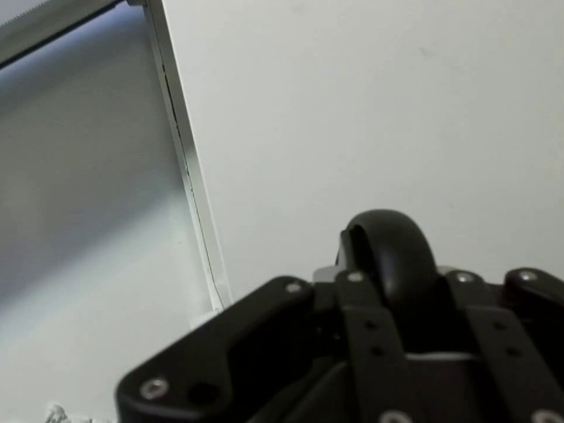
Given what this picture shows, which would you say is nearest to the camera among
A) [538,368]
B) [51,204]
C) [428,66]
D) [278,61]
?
[538,368]

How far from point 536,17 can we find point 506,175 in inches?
4.68

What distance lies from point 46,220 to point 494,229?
49.6 centimetres

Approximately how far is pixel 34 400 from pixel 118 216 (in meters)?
0.255

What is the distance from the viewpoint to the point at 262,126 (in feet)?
0.916

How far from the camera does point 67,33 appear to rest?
1.610 feet

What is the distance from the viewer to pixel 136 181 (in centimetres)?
55.7

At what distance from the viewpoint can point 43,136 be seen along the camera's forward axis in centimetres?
52.2

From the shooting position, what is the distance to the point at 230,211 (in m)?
0.279

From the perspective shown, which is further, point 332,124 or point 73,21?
point 73,21

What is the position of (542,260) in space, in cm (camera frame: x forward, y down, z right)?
(35.1, 4.0, 21.2)

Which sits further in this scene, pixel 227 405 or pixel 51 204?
pixel 51 204

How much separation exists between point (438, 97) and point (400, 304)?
0.232 metres

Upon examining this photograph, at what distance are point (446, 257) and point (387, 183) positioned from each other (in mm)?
76

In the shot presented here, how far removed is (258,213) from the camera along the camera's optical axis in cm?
28.4

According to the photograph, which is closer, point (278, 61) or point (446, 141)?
point (278, 61)

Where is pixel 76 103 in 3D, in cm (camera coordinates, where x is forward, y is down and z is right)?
(52.7, -13.2, -25.1)

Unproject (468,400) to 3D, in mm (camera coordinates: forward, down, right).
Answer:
(82, 36, 36)

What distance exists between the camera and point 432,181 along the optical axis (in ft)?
1.038

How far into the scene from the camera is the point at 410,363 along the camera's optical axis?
3.58 inches

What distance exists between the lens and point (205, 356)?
92mm

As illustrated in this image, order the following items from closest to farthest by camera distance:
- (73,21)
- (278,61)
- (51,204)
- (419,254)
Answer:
(419,254)
(278,61)
(73,21)
(51,204)

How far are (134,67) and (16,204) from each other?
0.720ft
